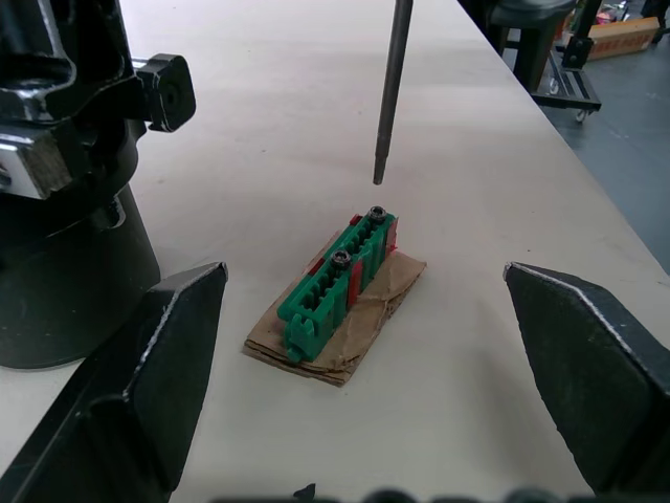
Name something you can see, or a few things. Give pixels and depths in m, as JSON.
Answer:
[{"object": "small green-and-brown block", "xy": [340, 282], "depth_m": 0.099}]

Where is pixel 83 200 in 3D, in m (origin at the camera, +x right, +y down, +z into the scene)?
(-0.047, -0.009, 0.078)

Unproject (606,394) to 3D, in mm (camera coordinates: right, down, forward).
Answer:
(43, 23, 64)

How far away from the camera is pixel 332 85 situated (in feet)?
0.781

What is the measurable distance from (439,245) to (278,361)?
65 millimetres

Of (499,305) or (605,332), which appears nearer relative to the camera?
(605,332)

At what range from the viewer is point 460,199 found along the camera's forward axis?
6.07 inches

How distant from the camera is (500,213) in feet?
0.486

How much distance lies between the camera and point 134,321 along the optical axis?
0.069m

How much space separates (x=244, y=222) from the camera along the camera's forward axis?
142mm

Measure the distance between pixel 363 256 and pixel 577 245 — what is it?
7.8cm

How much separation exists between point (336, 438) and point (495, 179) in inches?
4.80

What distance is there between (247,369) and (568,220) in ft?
0.395

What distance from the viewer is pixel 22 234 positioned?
0.072 metres

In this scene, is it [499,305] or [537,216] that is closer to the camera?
[499,305]

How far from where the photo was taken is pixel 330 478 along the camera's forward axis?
0.266ft

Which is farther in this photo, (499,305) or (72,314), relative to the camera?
(499,305)

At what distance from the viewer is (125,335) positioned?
0.066 metres
